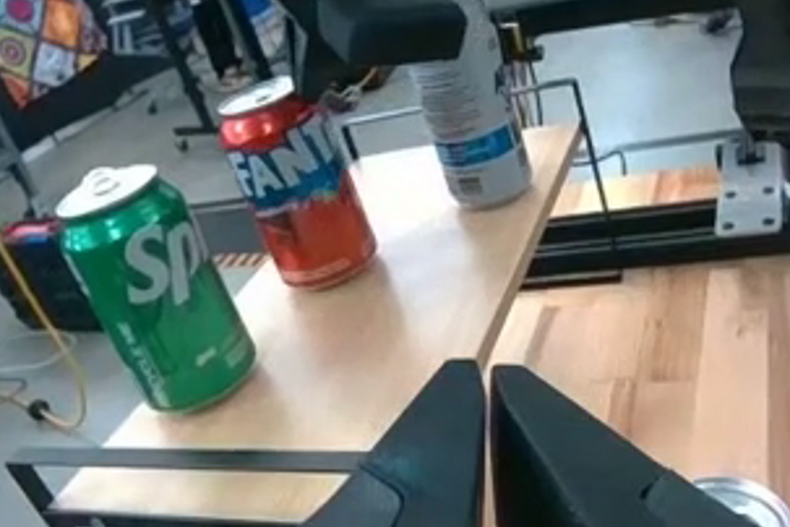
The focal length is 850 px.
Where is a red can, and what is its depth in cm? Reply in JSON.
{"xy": [298, 186], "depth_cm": 49.8}
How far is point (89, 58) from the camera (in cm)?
589.5
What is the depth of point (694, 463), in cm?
50.4
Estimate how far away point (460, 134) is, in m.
0.533
